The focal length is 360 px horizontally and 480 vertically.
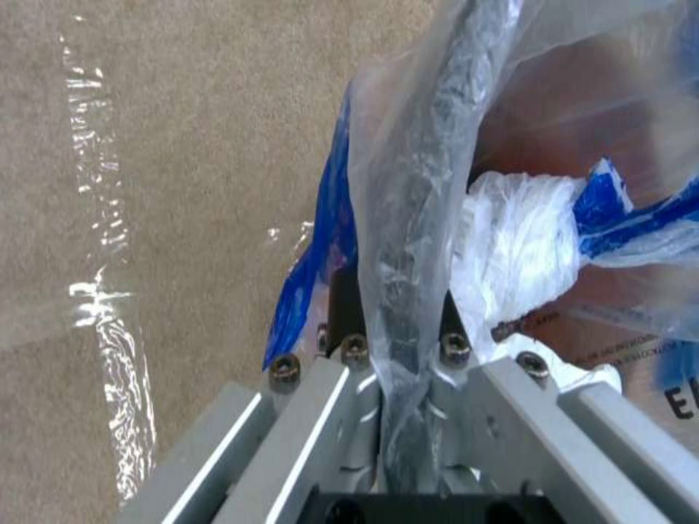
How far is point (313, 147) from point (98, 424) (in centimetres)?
31.4

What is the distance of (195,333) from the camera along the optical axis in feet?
1.23

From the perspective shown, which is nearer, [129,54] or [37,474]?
[37,474]

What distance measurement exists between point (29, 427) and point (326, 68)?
1.392 feet

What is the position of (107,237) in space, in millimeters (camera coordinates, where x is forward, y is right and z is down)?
(366, -251, -19)

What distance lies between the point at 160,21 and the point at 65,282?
0.792ft

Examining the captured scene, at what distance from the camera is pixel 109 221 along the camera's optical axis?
0.37m

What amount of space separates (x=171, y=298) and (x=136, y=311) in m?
0.03

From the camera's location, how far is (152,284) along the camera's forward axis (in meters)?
0.37

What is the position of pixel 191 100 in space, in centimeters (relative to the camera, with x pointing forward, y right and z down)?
(40.5, -18.0, -13.9)

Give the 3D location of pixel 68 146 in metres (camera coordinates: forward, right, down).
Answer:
(0.368, -0.293, -0.090)

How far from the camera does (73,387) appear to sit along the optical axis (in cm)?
34.3

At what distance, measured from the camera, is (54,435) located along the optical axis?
33.3 cm

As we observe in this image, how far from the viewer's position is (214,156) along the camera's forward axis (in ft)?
1.32

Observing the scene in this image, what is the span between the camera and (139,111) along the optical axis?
390mm

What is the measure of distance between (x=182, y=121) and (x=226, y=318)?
17.4 cm

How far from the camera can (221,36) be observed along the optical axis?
425mm

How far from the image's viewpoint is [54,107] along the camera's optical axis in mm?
370

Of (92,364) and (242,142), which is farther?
(242,142)

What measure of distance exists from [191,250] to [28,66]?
22.0cm
